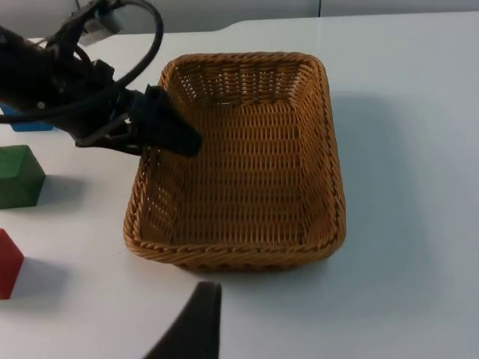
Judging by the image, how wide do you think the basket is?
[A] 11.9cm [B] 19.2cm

B

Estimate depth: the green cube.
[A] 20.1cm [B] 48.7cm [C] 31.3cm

B

